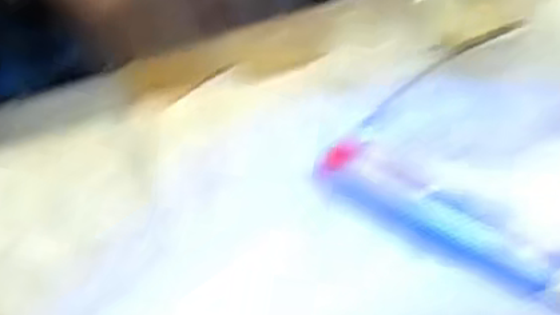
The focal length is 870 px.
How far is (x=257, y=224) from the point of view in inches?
16.75

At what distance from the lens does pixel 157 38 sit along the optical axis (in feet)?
1.56

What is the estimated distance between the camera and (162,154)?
45.2 centimetres

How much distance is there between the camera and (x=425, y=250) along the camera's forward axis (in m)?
0.41

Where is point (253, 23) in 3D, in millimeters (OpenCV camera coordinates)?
(-14, -73, 480)

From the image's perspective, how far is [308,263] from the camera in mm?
416

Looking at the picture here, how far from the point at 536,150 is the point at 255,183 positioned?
142mm

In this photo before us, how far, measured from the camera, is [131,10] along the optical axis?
47.1 cm

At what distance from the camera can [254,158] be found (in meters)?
0.44

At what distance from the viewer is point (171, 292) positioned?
420 mm

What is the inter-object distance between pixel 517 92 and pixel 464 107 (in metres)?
0.03

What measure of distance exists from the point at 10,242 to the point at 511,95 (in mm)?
265

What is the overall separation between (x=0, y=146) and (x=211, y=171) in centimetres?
11.8

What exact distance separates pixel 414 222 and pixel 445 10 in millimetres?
126

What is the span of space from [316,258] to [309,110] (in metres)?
0.08

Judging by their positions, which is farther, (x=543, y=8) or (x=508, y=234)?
(x=543, y=8)

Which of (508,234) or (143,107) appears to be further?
(143,107)

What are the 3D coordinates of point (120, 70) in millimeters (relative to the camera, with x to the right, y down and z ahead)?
(-87, -47, 485)

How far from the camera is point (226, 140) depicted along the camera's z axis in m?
0.45

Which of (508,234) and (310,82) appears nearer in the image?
(508,234)

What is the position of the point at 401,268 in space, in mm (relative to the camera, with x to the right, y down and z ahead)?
(58, 53, 406)
